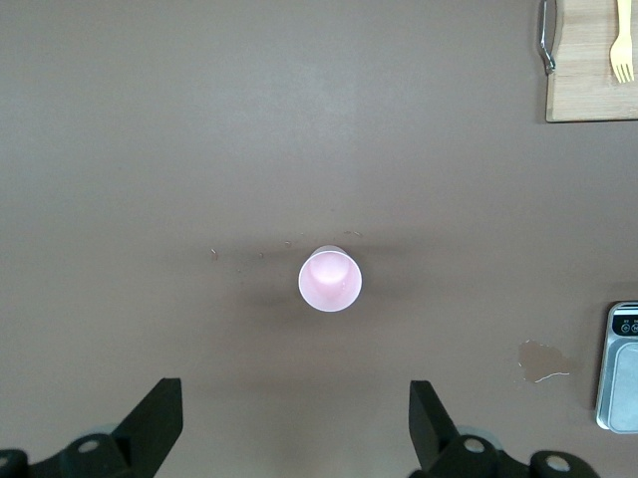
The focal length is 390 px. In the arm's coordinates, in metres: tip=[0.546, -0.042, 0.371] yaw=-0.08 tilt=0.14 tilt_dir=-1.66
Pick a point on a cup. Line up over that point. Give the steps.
Cup: pixel (329, 276)
Where the gripper would land: (315, 225)
Gap right in the image ≈ 0.019 m
Gap up in the image ≈ -0.072 m
Image right, in the arm's axes = (cos(yaw), sin(yaw)) = (cos(-0.08), sin(-0.08)) = (0.997, -0.080)
Image up, in the arm's axes = (-sin(yaw), cos(yaw)) = (0.080, 0.997)
Move = gap right · image right + gap up · image up = 0.019 · (0.997, -0.080) + (-0.072) · (0.080, 0.997) = (0.013, -0.073) m
Target = tip + move = (0.546, -0.042) + (0.013, -0.073) = (0.559, -0.115) m
Distance to move = √(0.013² + (-0.073)²) = 0.074 m
Lined up already (within 0.02 m)? 0.074 ≥ 0.02, so no
